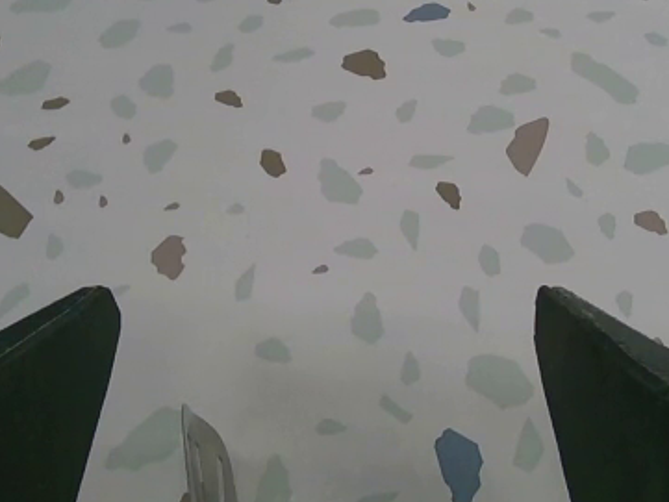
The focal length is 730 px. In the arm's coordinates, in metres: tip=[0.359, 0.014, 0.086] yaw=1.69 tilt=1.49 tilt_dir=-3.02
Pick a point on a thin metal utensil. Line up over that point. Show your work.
Thin metal utensil: at (210, 467)
Where the gripper would land: (358, 429)
Gap right in the picture: about -0.042 m
Gap up in the picture: about -0.010 m
Picture right, in the arm's axes = (cos(yaw), sin(yaw)) = (cos(1.69), sin(1.69)) = (-0.119, 0.993)
Picture up, in the arm's axes = (-sin(yaw), cos(yaw)) = (-0.993, -0.119)
Move = gap right * picture right + gap up * picture up = -0.042 * (-0.119, 0.993) + (-0.010) * (-0.993, -0.119) = (0.015, -0.041) m
Goal = tip + move = (0.359, 0.014) + (0.015, -0.041) = (0.374, -0.027) m
Distance to move = sqrt(0.015^2 + (-0.041)^2) = 0.044 m
Already lined up (within 0.02 m)? 0.044 >= 0.02, so no
